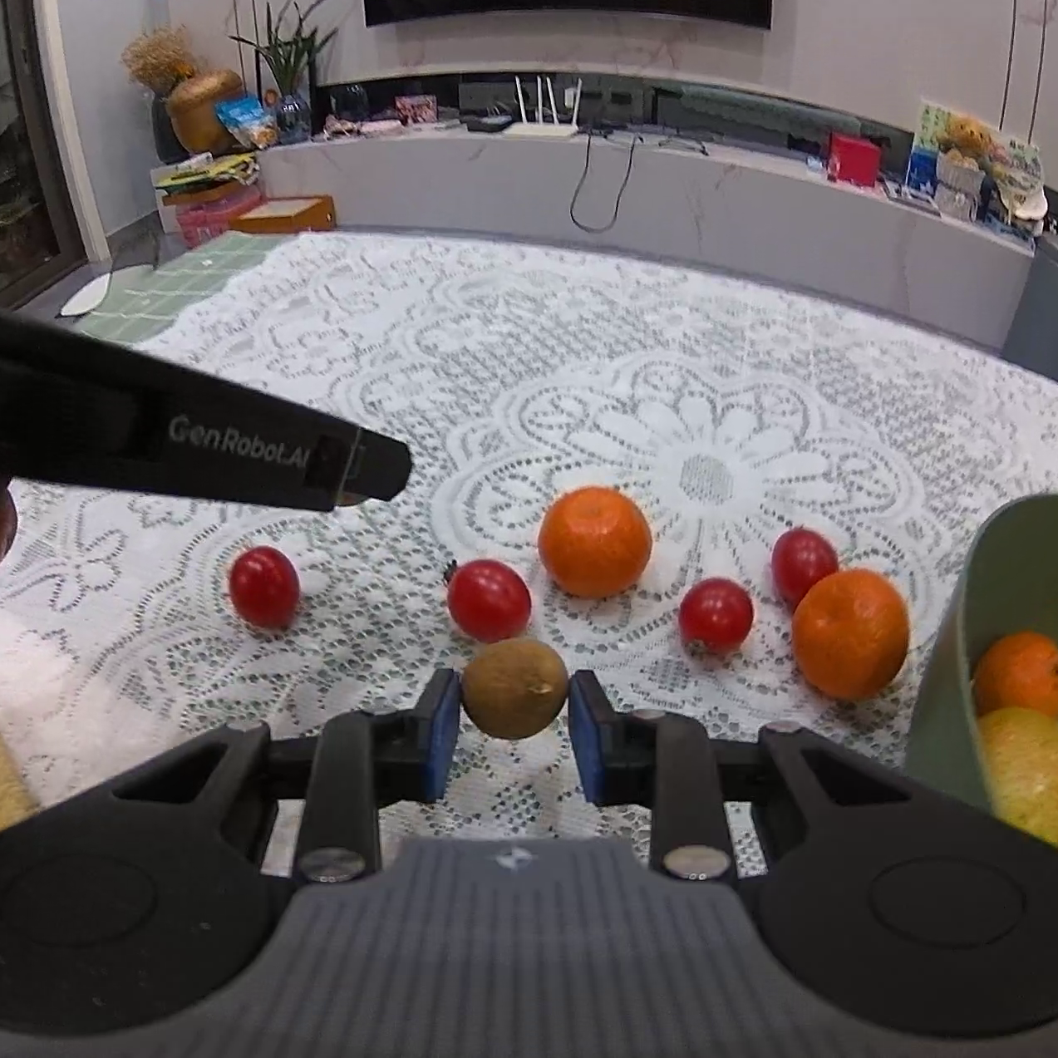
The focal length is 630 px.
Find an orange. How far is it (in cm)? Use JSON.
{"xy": [850, 624], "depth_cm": 19.2}
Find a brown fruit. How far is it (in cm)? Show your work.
Position in the image: (514, 688)
Edge pixels: (476, 726), (552, 650)
Size in pixels = sqrt((552 - 476)^2 + (726 - 650)^2) = 107 px
True size ≈ 2.5 cm
Depth = focal length * true size / size in pixels = 630 * 2.5 / 107 = 14.7 cm
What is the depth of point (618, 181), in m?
1.460
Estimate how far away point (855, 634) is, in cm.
18.9
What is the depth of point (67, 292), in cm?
184.8
